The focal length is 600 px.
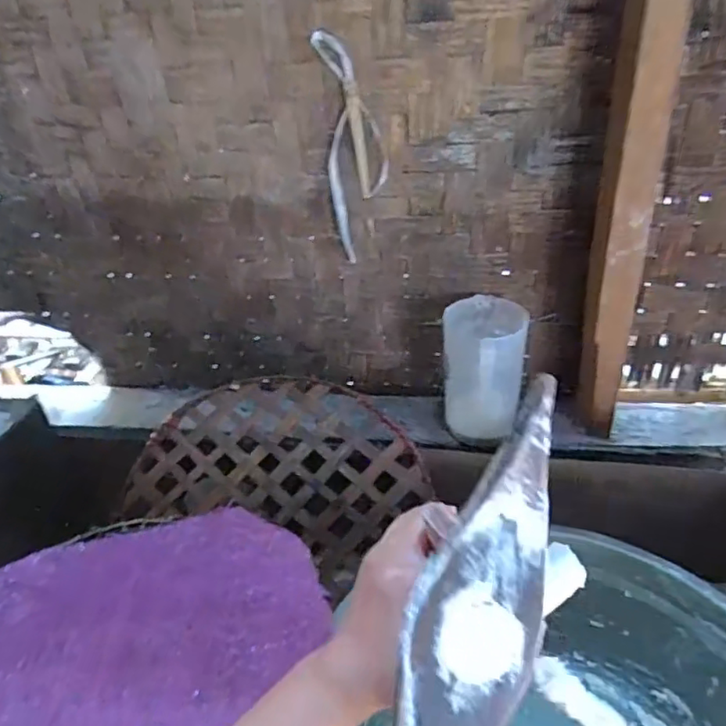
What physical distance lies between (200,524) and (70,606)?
133 mm

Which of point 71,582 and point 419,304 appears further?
point 419,304

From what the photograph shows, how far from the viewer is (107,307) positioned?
0.966 m

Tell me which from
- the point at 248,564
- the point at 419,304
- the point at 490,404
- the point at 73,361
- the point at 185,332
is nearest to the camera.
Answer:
the point at 248,564

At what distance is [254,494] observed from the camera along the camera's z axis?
0.744 meters

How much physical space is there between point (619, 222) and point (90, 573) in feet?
2.161

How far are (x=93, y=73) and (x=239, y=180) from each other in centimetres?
21.0

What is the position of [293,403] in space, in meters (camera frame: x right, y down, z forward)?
(-0.091, 0.053, 0.782)

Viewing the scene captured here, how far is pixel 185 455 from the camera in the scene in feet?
2.571

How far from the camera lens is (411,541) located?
33.6 centimetres

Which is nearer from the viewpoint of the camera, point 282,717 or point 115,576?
point 282,717

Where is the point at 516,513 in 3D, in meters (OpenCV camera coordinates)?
(0.078, 0.076, 0.302)

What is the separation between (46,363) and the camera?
3.823ft

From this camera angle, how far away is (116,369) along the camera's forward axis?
1056mm

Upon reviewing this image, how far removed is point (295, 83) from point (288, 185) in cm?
12.4

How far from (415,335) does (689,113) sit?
1.448 feet

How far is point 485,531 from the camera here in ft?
0.969

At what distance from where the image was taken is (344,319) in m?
0.899

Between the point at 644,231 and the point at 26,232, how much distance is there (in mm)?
864

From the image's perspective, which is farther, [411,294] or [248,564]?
[411,294]

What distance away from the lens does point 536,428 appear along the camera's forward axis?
0.314 m

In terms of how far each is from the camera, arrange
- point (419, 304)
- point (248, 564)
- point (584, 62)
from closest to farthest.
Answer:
point (248, 564)
point (584, 62)
point (419, 304)

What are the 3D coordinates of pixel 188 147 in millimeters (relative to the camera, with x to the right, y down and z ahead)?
(-221, -273, 757)
